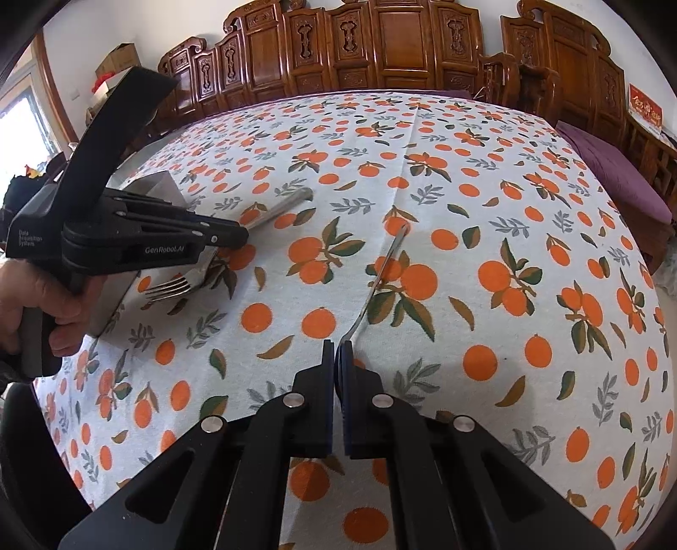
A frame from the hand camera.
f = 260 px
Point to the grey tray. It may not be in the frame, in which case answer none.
157,186
